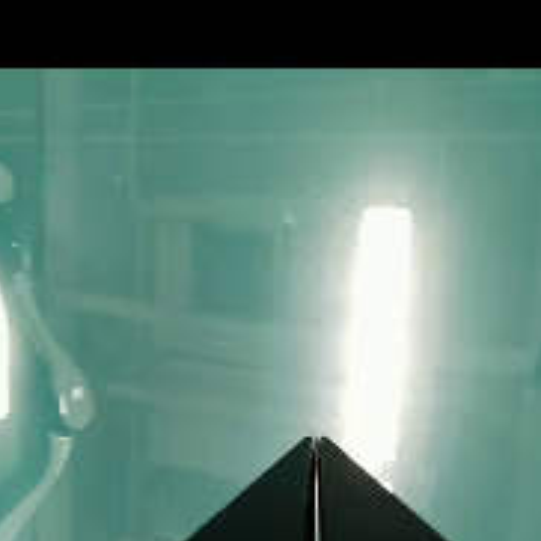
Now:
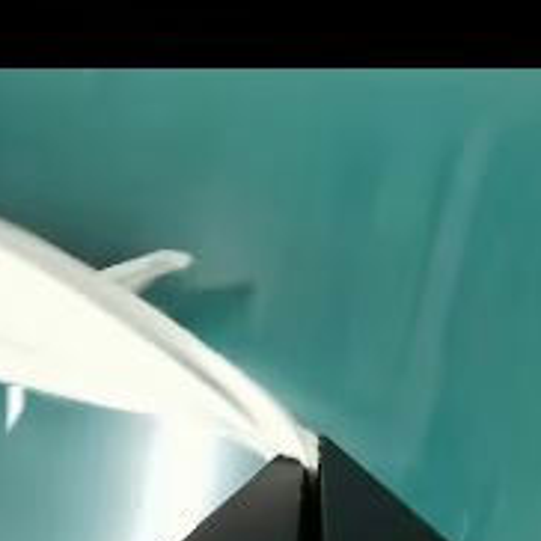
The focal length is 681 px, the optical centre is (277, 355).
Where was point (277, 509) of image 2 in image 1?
on the gripper
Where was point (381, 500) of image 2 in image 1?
on the gripper
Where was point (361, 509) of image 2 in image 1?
on the gripper
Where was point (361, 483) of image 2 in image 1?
on the gripper
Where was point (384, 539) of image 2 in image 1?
on the gripper
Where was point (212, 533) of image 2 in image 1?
on the gripper
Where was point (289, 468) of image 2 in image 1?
on the gripper
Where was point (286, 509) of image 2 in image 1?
on the gripper
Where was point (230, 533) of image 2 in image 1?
on the gripper
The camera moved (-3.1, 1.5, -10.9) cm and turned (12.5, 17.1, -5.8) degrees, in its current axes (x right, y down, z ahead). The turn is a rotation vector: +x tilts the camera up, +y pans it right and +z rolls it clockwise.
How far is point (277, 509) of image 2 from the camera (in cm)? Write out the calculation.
In image 1: it moves with the camera, so can't triangulate
Estimated depth ≈ 12.4 cm
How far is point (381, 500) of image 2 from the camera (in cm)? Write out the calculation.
In image 1: it moves with the camera, so can't triangulate
Estimated depth ≈ 12.9 cm
